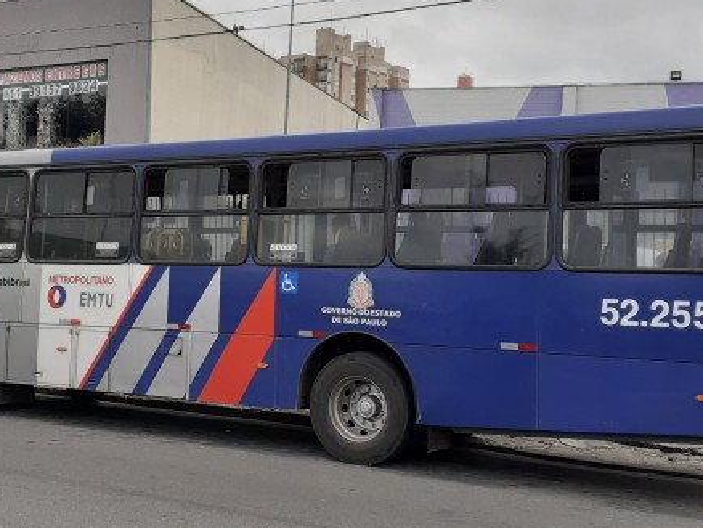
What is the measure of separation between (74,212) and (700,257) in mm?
6884

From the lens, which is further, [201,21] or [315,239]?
[201,21]

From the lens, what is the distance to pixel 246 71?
3039 cm

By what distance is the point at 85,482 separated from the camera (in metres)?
7.53

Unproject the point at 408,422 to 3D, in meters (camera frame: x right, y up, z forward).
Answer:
(0.53, -1.47, 8.46)

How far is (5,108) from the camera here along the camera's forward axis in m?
25.7

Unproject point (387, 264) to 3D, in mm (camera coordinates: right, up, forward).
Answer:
(339, 1, 8587)

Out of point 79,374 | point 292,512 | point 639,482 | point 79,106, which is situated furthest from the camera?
point 79,106

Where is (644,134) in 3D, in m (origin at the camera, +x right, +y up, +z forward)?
(2.43, 1.08, 7.58)

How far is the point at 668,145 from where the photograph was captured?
7.50 meters

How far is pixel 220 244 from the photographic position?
952 centimetres

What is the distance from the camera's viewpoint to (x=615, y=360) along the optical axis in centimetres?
758

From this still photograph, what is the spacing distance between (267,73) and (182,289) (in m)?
24.1

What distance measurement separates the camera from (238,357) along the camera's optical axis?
937cm

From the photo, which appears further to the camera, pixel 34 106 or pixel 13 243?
pixel 34 106

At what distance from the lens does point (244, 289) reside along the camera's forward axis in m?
9.36

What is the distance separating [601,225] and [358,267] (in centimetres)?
231

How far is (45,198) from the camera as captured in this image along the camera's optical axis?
425 inches

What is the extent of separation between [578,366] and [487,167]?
194 cm

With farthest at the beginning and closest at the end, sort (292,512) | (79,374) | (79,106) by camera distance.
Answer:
1. (79,106)
2. (79,374)
3. (292,512)

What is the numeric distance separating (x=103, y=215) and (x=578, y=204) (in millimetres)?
5407

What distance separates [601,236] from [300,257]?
2.94 meters

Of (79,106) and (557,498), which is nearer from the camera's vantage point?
(557,498)
